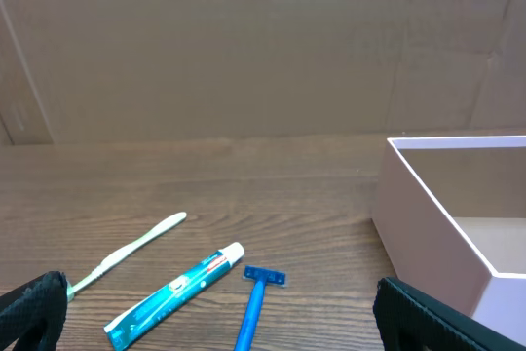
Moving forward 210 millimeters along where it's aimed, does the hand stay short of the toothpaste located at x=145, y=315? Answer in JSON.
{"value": false}

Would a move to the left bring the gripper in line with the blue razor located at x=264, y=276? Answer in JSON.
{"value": false}

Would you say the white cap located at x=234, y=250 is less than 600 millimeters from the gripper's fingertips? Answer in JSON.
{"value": true}

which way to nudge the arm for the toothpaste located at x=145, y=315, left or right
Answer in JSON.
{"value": "left"}

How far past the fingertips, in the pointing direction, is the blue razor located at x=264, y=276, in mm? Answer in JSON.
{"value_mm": 156}

